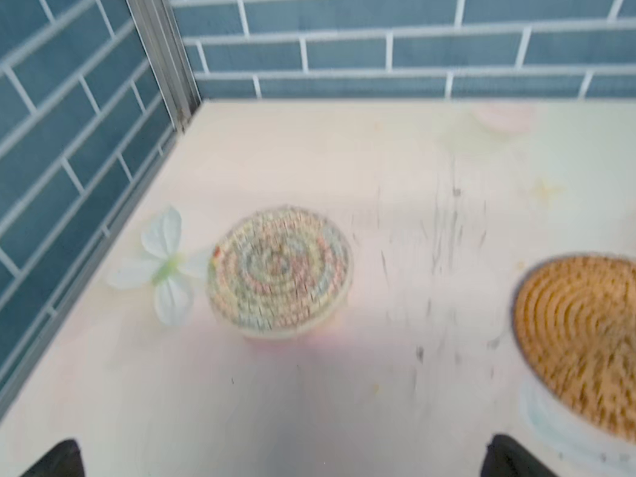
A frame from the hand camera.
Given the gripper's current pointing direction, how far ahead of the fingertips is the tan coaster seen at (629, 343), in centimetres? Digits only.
10.3
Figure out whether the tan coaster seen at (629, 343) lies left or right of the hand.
right
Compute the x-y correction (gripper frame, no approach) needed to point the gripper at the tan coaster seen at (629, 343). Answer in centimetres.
right 18.9, down 6.7
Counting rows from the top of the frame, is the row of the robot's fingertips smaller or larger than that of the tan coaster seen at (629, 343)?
larger
